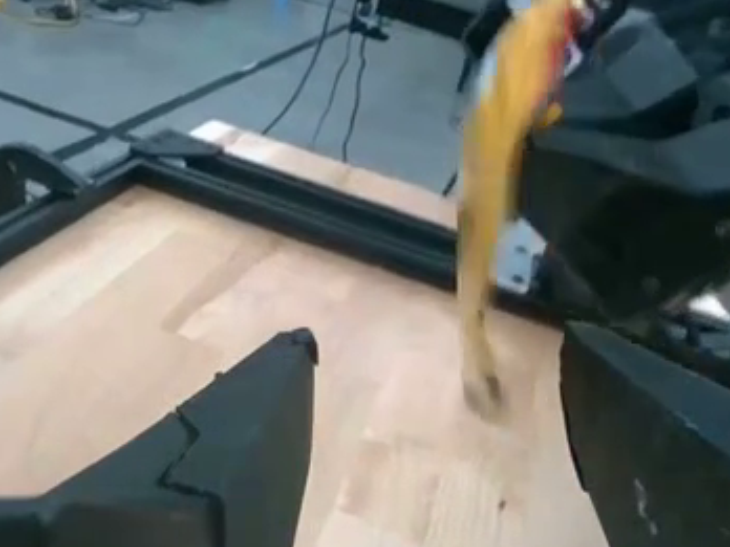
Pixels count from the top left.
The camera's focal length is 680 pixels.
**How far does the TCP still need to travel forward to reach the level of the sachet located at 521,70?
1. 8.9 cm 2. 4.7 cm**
2

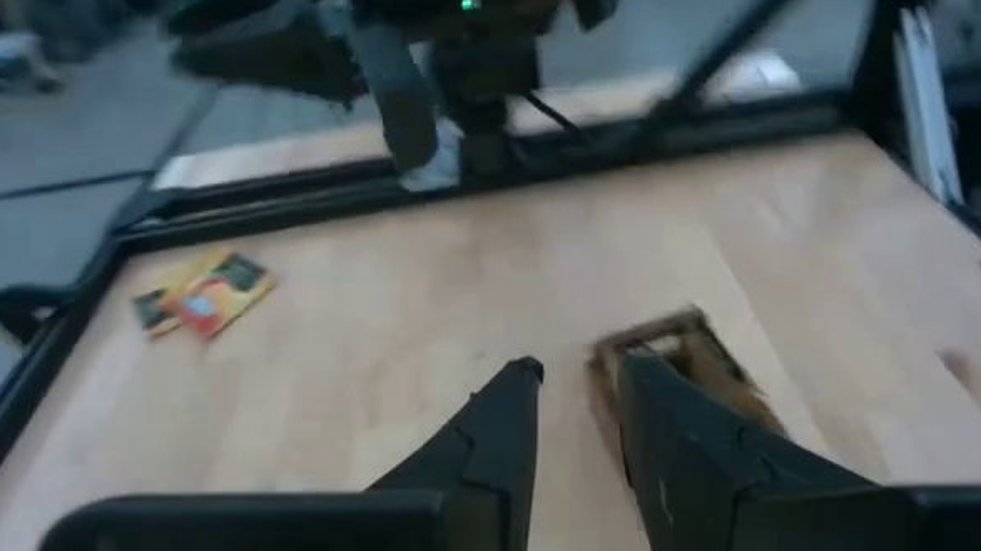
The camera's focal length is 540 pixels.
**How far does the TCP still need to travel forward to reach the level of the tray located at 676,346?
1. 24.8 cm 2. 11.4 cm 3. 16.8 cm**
3

